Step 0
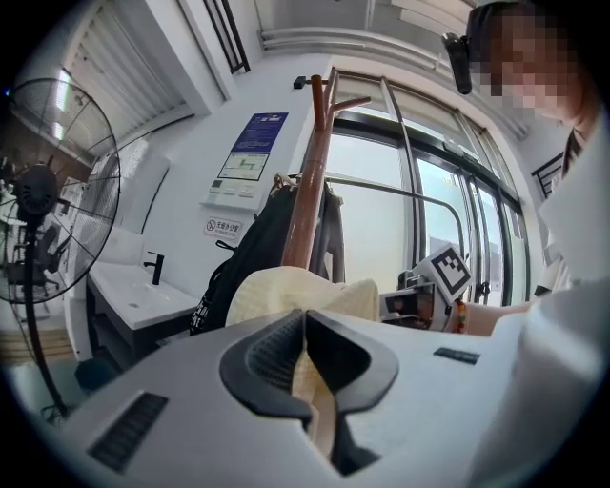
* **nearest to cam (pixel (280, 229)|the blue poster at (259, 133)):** Pixel (280, 229).
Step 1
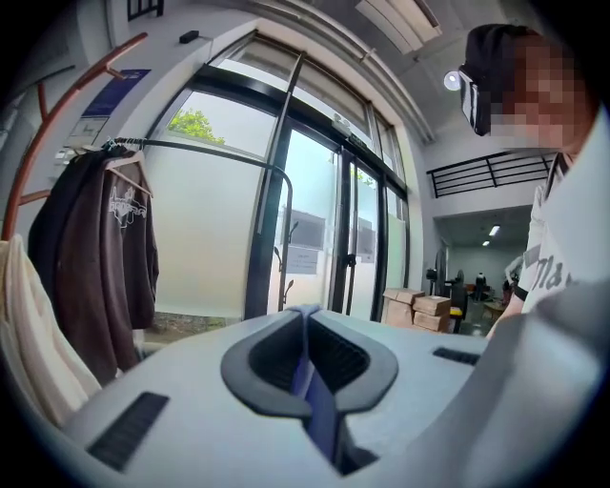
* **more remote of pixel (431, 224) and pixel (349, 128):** Pixel (431, 224).
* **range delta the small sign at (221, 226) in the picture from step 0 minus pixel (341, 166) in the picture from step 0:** -0.433 meters.
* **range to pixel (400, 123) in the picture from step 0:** 1.132 meters.
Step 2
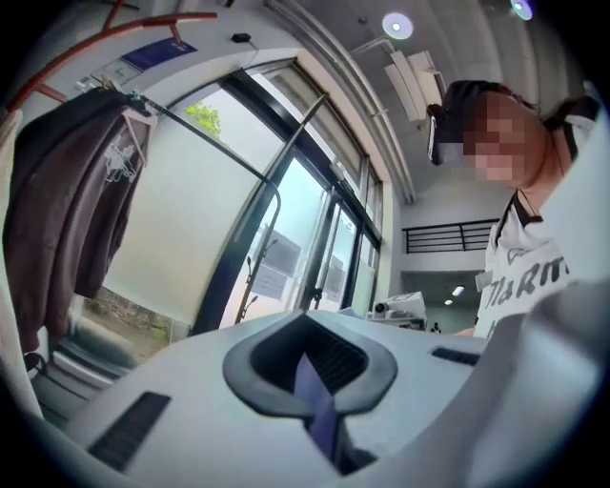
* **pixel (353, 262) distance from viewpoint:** 2.017 meters.
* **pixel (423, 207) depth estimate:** 3.639 meters.
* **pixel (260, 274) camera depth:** 1.061 meters.
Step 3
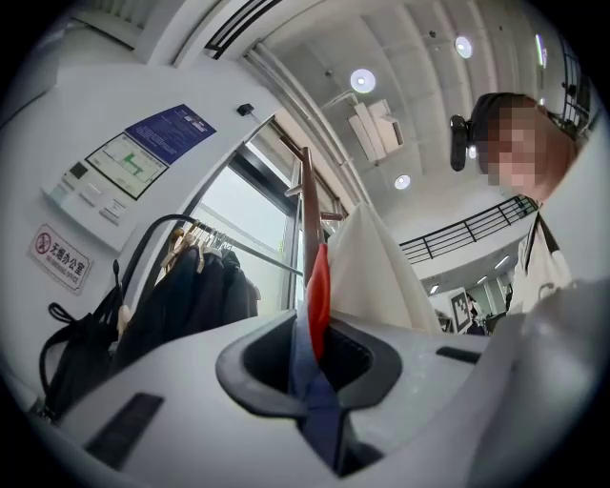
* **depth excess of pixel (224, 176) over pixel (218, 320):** 0.930 meters.
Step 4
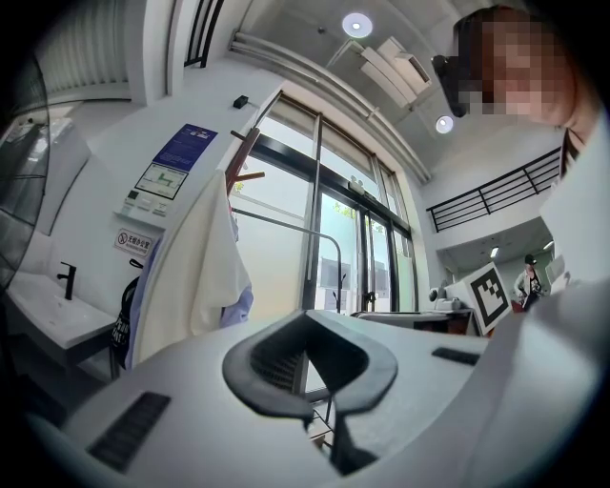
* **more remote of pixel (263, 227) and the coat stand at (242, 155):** Pixel (263, 227).
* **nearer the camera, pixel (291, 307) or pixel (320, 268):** Pixel (291, 307).
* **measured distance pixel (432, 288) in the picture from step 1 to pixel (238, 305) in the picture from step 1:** 2.646 meters.
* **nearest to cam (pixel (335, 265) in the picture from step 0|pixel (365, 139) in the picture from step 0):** Pixel (335, 265) in the picture from step 0.
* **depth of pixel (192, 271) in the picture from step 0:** 0.705 meters.
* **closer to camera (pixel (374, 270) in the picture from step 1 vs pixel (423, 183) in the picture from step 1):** Pixel (374, 270) in the picture from step 1.
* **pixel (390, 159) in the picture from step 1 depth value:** 2.515 meters.
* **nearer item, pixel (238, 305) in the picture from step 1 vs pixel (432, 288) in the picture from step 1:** Pixel (238, 305) in the picture from step 1.
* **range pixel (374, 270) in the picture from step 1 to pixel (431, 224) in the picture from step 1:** 2.184 meters.
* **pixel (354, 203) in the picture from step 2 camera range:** 2.063 meters.
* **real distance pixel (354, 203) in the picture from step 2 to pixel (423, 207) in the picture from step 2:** 3.402 meters.
